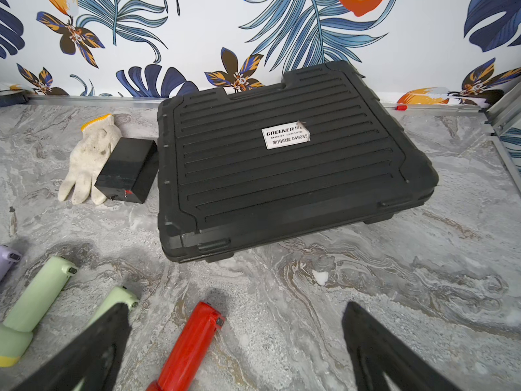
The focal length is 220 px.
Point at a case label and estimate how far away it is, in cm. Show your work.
Pixel: (284, 135)
Edges: (264, 139), (307, 130)
Size in the image = sqrt((307 - 264)^2 + (139 - 130)^2) = 44 px
Real size ≈ 6.6 cm
Depth = focal length * real size / size in the image = 220 * 6.6 / 44 = 33.0 cm
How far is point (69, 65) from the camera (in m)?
0.526
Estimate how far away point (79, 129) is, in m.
0.497
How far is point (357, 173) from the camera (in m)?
0.284
